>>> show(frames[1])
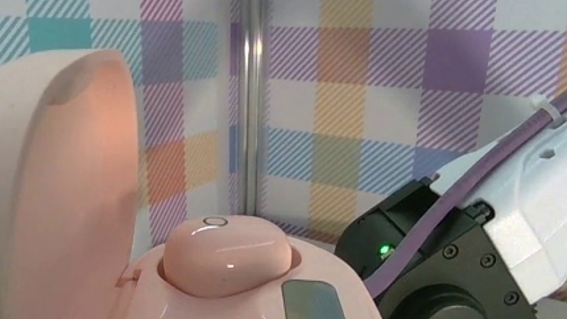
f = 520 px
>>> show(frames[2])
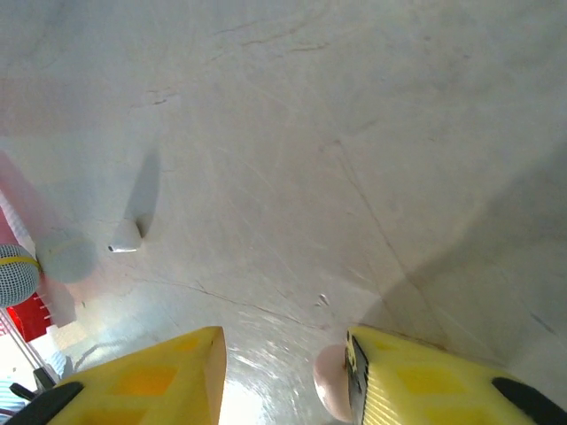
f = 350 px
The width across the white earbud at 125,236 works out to 0.5 in.
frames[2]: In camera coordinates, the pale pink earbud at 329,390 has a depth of 3.9 in.
